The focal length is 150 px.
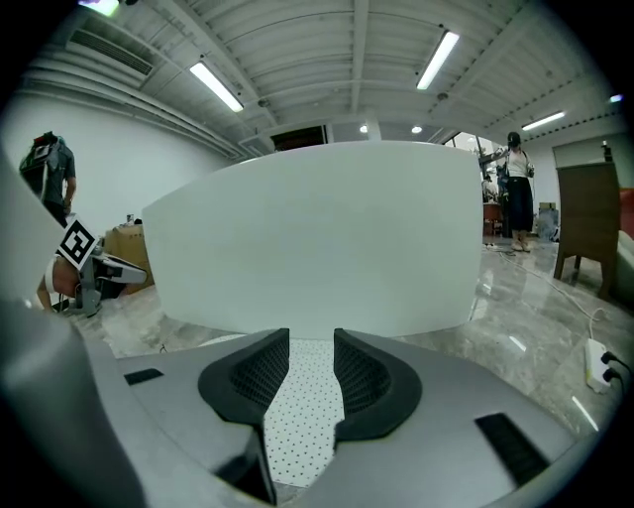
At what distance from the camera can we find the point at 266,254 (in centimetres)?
39.4

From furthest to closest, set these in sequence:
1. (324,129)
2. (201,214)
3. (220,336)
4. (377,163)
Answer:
(324,129), (220,336), (201,214), (377,163)

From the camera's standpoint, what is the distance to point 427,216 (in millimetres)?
322

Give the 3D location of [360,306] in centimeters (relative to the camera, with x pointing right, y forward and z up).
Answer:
(12.4, 38.8, -14.1)

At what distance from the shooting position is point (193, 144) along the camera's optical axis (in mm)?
2132

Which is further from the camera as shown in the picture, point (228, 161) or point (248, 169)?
point (228, 161)

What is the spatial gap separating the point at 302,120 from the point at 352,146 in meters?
3.396

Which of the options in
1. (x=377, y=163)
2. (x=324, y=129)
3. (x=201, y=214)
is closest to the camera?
(x=377, y=163)

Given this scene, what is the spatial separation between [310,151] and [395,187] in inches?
8.93

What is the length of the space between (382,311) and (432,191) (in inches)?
13.57

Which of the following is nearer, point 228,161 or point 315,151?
point 315,151

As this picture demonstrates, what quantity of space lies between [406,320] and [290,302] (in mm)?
346

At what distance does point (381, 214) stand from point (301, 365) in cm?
43.8

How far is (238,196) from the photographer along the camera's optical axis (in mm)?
373

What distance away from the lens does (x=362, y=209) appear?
34.1 cm

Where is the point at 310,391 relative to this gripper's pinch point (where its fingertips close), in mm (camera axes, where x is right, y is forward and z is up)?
(-2, 165, -260)

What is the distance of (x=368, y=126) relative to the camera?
2.459m

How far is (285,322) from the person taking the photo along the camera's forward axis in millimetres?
431

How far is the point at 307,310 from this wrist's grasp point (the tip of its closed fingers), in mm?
323

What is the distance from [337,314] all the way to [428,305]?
0.272 meters

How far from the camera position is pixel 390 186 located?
0.321m

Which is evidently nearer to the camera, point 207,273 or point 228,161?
point 207,273

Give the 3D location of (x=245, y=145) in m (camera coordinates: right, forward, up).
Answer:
(-1.691, 2.978, 2.658)

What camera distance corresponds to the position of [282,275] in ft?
1.311

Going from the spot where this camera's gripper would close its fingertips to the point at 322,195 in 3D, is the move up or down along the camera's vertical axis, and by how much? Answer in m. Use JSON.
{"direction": "up", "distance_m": 0.194}

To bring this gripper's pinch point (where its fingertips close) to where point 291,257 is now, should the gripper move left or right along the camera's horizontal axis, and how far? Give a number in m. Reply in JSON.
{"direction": "left", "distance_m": 0.053}

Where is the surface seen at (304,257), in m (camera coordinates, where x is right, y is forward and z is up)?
(-0.026, 0.382, -0.008)
